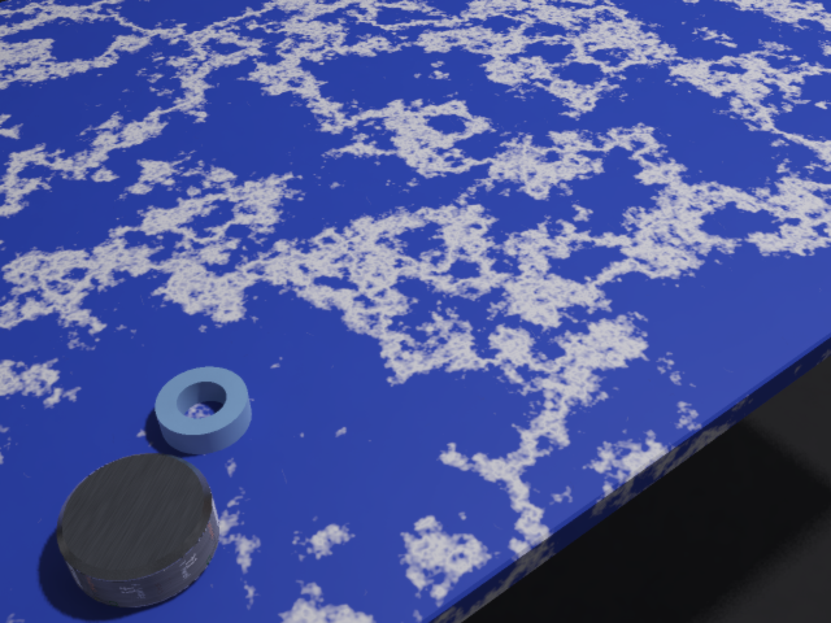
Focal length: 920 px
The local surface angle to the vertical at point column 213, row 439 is 1 deg.
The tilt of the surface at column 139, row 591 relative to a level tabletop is 90 deg.
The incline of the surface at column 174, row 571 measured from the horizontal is 89 deg.
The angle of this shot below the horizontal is 42 deg.
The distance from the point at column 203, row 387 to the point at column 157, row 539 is 0.13 metres.
